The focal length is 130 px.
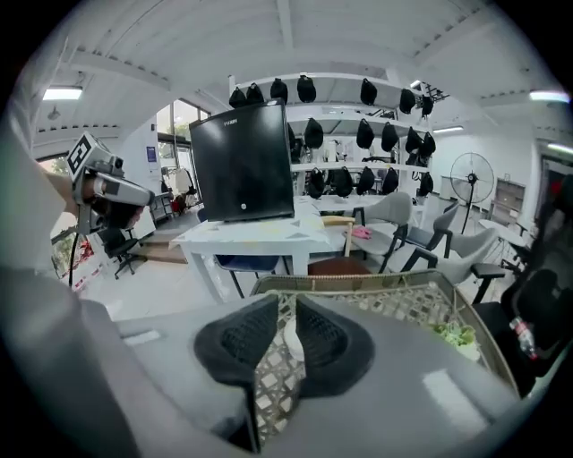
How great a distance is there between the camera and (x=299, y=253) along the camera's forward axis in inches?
17.22

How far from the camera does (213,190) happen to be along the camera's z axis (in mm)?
526

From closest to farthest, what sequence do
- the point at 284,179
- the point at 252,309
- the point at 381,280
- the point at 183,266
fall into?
the point at 252,309
the point at 381,280
the point at 284,179
the point at 183,266

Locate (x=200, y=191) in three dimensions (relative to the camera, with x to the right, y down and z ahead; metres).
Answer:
(-0.390, -0.163, 0.535)

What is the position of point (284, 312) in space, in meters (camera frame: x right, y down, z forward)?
(-0.009, 0.223, 0.321)

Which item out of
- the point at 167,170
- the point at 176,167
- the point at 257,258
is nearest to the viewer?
the point at 257,258

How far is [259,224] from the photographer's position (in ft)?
1.810

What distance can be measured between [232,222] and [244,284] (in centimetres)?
88.4

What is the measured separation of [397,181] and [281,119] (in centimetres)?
116.9

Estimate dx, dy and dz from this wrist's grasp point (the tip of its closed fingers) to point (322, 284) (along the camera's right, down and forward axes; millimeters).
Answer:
(112, 119, 275)

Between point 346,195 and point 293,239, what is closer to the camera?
point 293,239

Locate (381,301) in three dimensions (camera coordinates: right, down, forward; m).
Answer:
(0.248, 0.195, 0.287)

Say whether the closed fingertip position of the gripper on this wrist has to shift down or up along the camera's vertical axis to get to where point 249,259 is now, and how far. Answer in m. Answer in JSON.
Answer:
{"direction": "down", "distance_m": 0.170}

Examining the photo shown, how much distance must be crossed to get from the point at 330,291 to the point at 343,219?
0.510 meters

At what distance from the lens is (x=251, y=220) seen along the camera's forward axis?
61.9 centimetres

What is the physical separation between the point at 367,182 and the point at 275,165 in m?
0.920

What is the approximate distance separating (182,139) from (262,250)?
5869 millimetres

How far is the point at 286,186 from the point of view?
1.701 ft

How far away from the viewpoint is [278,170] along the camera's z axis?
1.619 ft

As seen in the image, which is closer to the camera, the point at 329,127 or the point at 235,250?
the point at 235,250

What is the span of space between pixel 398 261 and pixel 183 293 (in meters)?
1.905

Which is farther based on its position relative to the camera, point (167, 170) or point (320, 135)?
point (167, 170)

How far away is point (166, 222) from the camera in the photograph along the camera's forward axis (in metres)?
2.899

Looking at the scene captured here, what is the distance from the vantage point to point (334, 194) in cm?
187.6

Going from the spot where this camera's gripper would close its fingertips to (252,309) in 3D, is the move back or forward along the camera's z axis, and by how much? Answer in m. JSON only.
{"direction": "back", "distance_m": 0.032}

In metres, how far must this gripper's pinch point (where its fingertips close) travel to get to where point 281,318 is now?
0.269

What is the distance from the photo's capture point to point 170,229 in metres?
2.333
